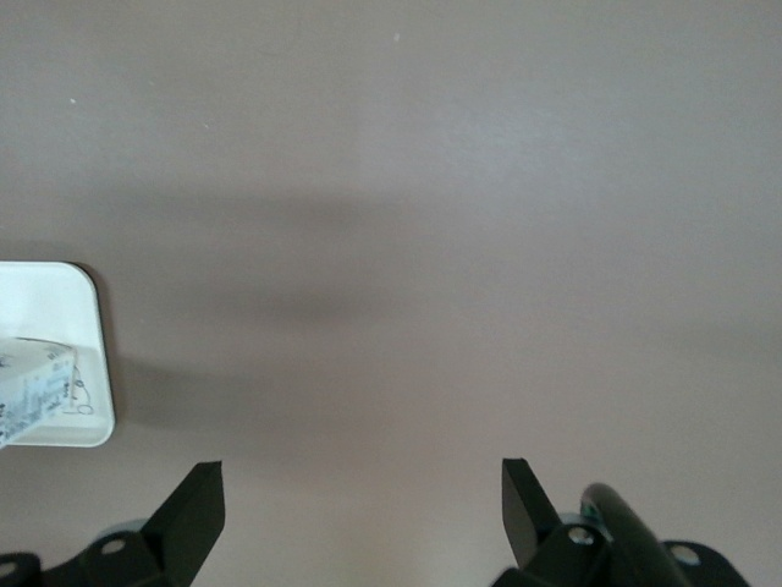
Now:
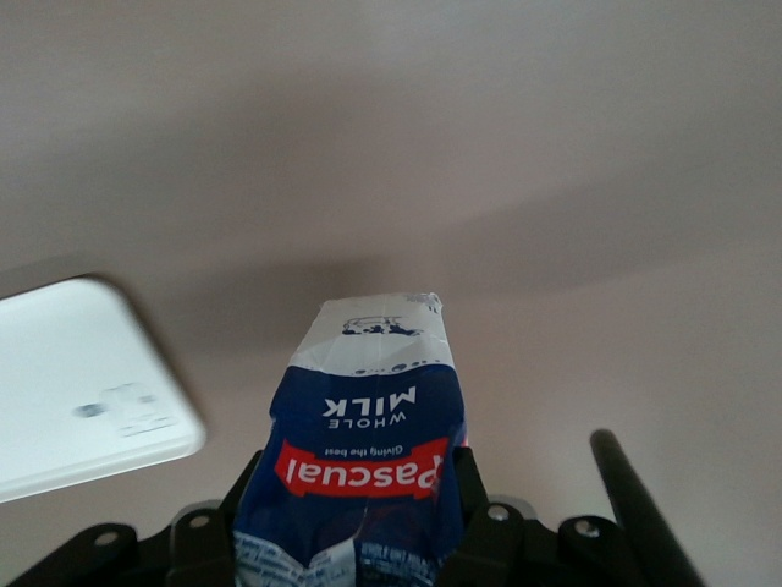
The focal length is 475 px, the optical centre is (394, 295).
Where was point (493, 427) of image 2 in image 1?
[370, 505]
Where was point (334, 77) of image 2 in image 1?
[319, 179]
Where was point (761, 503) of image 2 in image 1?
out of view
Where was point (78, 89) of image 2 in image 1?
[134, 131]
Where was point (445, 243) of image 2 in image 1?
[368, 327]
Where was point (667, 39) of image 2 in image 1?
[562, 227]
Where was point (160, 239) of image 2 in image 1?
[148, 253]
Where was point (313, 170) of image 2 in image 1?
[283, 239]
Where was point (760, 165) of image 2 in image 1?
[621, 340]
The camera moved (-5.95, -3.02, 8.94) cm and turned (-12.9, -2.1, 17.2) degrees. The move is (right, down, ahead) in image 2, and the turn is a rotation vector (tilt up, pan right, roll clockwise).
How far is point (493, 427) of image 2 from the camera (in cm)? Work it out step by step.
Match in image 1: (370, 505)
Lens distortion: small
With the camera's turn undone = (370, 505) rotated by (12.9, 2.1, -17.2) degrees = (432, 384)
Shift in x = 432 − 493 = -61 px
Pixels from centre = 432 − 394 = 38 px
Depth = (focal length × move right − pixels from centre × move ahead) / shift = (475 × (-5.95) − 38 × 8.94) / (-61) = (-2826.25 − 339.72) / (-61) = -3165.97 / (-61) = 51.9 cm
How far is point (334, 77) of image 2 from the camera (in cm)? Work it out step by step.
Match in image 1: (319, 179)
Lens distortion: small
With the camera's turn undone = (319, 179) rotated by (12.9, 2.1, -17.2) degrees = (281, 88)
Shift in x = 281 − 334 = -53 px
Pixels from centre = 281 − 394 = -113 px
Depth = (focal length × move right − pixels from centre × move ahead) / shift = (475 × (-5.95) − (-113) × 8.94) / (-53) = (-2826.25 − (-1010.22)) / (-53) = -1816.03 / (-53) = 34.3 cm
